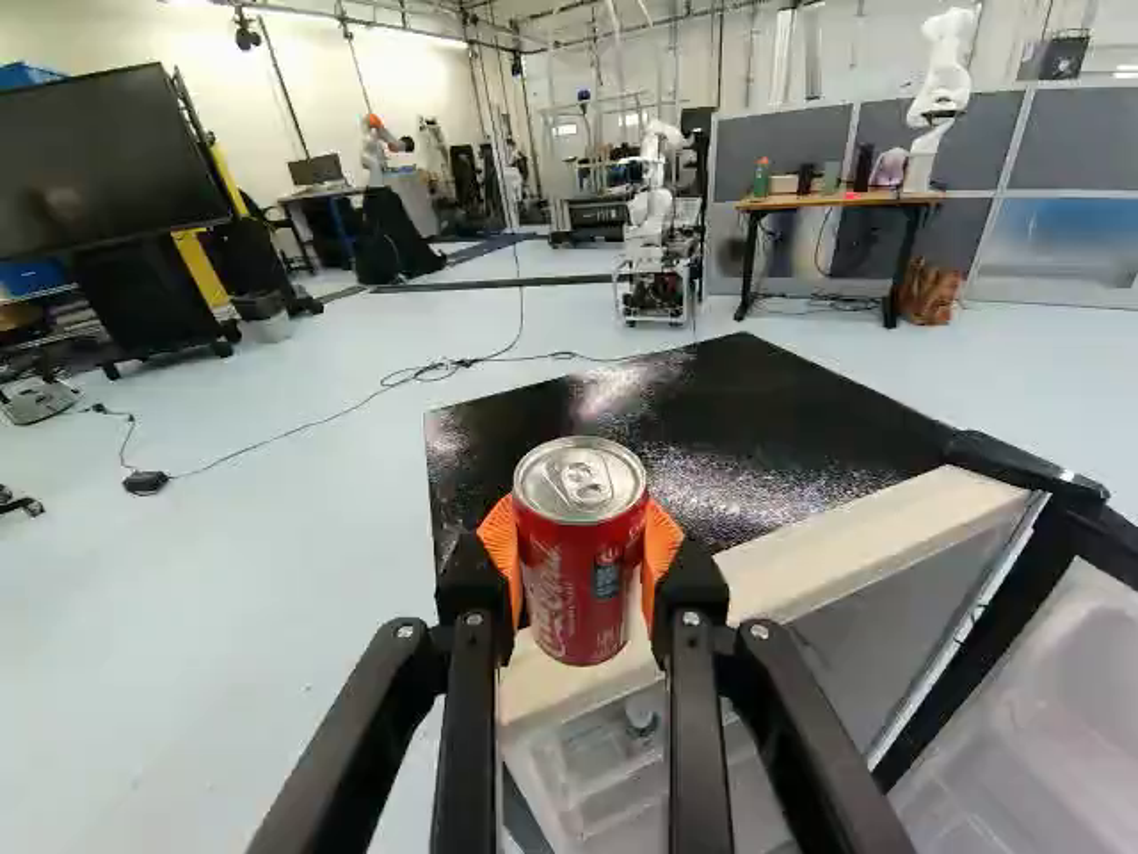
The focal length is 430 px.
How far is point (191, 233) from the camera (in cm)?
360.8
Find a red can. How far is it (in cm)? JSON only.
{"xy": [578, 484], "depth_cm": 16.8}
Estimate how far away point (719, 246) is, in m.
3.291
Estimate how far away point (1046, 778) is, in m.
0.328
